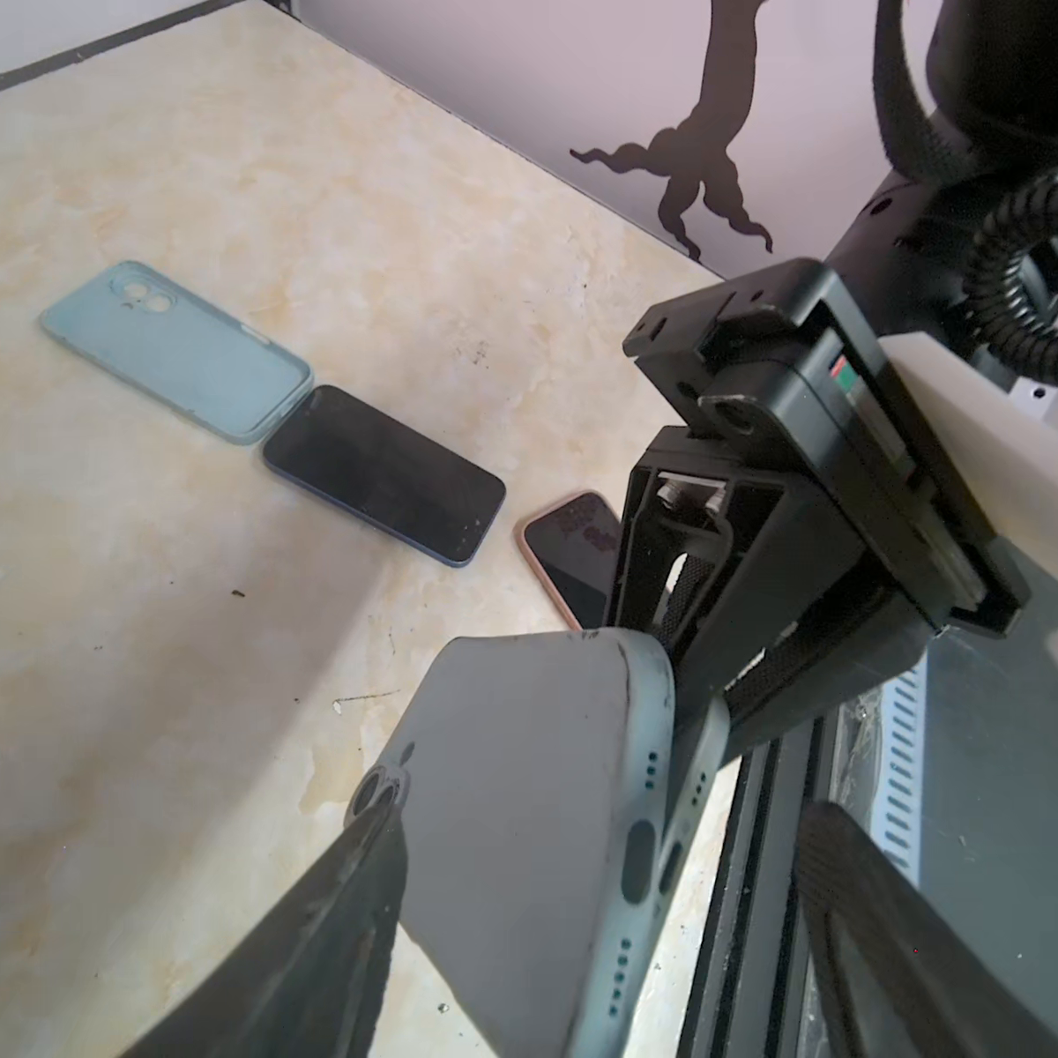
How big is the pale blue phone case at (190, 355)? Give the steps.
Physical size ≈ 15.8 cm
Edge pixels: (78, 289), (287, 412)
Size in pixels = √((287 - 78)² + (412 - 289)²) = 243 px
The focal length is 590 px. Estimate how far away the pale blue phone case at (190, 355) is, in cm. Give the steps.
Depth = focal length · physical size / size in pixels = 590 · 15.8 / 243 = 38.4 cm
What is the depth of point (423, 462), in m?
0.41
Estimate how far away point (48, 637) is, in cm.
29.8
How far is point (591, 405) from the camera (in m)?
0.49
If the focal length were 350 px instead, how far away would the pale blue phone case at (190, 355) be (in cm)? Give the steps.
Depth = focal length · physical size / size in pixels = 350 · 15.8 / 243 = 22.8 cm
